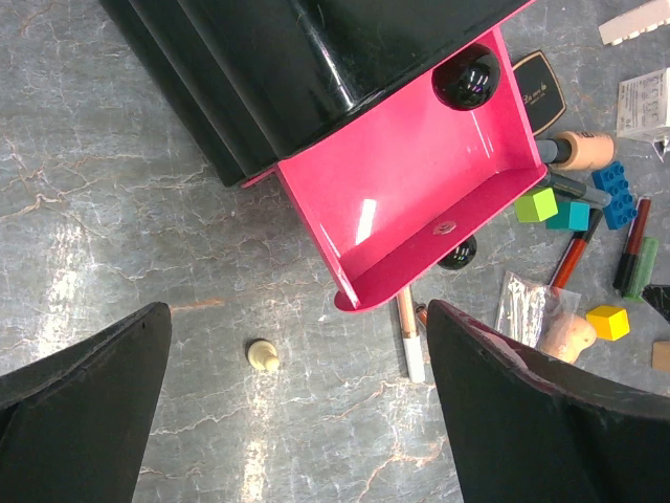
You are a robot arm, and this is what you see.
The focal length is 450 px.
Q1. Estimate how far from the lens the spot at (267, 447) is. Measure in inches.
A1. From the lens, the spot at (267, 447) is about 13.4 inches away.

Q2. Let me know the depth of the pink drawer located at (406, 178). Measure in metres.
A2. Seen from the camera, the pink drawer located at (406, 178) lies at a depth of 0.301 metres.

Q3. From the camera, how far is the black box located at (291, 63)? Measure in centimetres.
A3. The range from the camera to the black box located at (291, 63) is 16.1 centimetres.

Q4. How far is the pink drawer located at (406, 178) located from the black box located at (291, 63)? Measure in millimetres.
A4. The distance of the pink drawer located at (406, 178) from the black box located at (291, 63) is about 154 millimetres.

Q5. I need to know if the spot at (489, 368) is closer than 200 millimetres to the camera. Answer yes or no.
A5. yes

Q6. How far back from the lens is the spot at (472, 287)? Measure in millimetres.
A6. The spot at (472, 287) appears at a camera distance of 417 millimetres.

